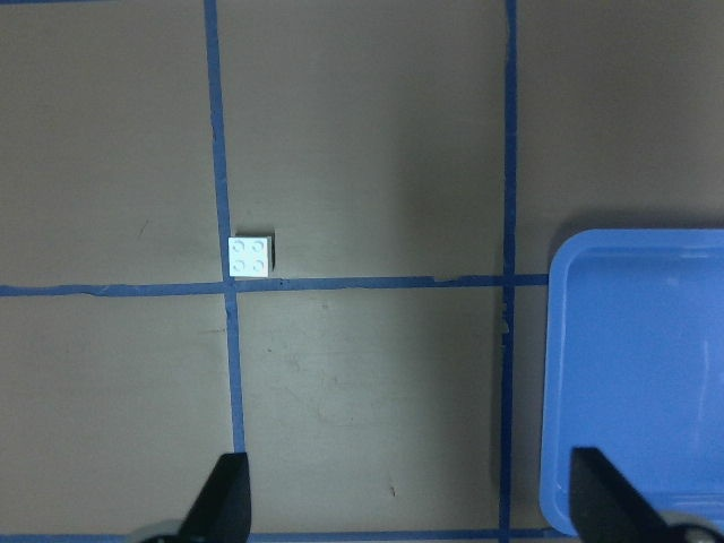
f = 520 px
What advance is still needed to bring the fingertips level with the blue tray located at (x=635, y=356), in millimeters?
232
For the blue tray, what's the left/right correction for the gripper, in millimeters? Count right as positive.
188
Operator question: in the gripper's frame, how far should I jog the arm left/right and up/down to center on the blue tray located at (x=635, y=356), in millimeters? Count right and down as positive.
(188, 31)
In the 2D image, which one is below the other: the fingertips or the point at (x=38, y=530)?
the point at (x=38, y=530)
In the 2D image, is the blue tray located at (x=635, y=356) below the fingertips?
no
